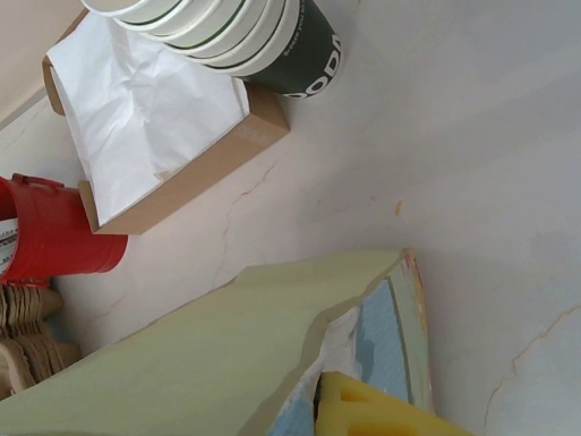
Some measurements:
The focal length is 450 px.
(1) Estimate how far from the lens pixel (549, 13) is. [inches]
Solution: Looks like 11.5 inches.
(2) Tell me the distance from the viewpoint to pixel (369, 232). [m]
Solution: The depth is 0.347 metres.
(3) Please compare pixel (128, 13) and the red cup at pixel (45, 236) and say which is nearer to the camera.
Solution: Pretty sure it's pixel (128, 13).
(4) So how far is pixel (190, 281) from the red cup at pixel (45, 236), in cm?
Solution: roughly 13.5 centimetres
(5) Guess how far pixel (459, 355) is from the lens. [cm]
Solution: Roughly 30.6 centimetres.
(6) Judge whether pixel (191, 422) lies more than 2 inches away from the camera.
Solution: Yes.
